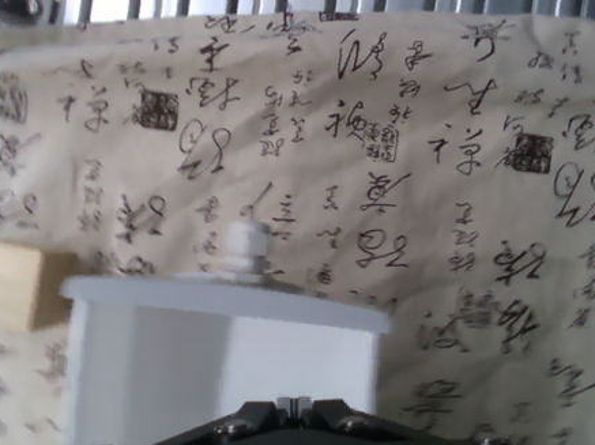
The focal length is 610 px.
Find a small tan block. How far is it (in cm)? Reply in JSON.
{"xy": [8, 276], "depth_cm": 44.3}
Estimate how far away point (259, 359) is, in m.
0.384
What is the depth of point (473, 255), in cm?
48.8
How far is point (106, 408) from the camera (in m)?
0.355
